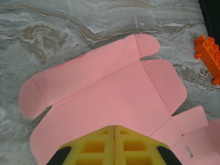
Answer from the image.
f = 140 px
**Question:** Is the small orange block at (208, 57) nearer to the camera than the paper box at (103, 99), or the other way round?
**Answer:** The paper box.

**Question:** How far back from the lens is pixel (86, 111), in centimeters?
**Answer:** 17.0 centimeters.

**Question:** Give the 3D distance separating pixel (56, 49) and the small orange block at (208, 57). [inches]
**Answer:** 10.6 inches.

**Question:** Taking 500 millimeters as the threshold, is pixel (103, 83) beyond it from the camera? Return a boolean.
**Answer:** False

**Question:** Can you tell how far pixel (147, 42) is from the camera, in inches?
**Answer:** 8.9 inches.

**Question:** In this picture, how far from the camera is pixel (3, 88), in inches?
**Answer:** 5.6 inches.

